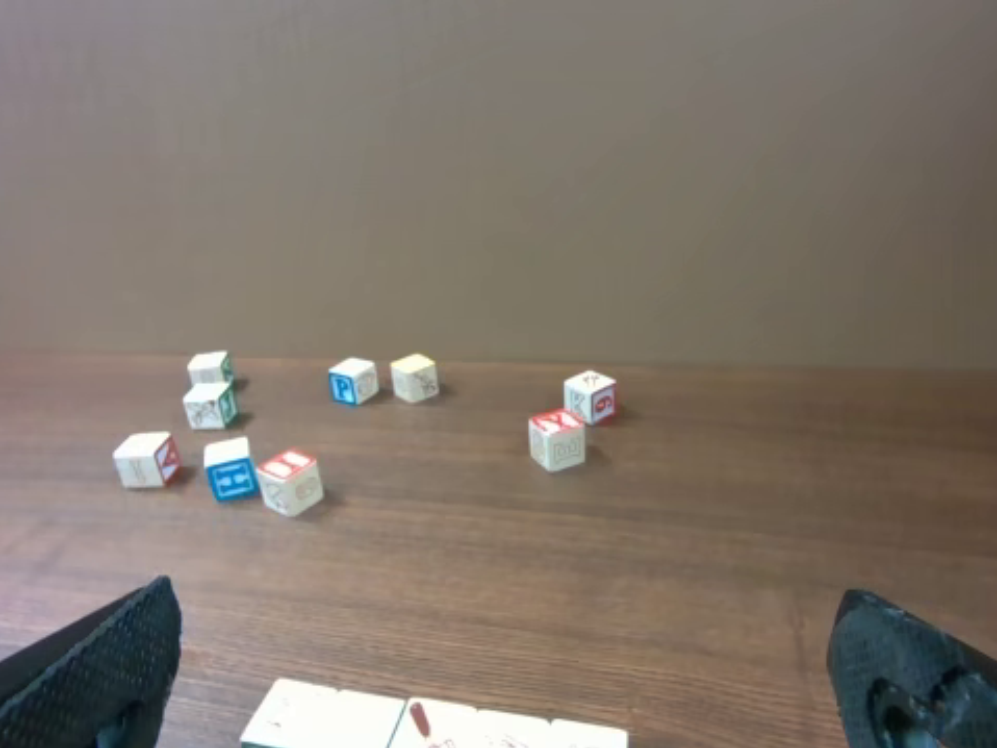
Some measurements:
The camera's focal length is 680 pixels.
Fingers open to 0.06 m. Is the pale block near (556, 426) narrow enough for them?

yes

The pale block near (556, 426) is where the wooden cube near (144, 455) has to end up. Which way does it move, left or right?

right

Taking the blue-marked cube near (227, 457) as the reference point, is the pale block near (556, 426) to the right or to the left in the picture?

right

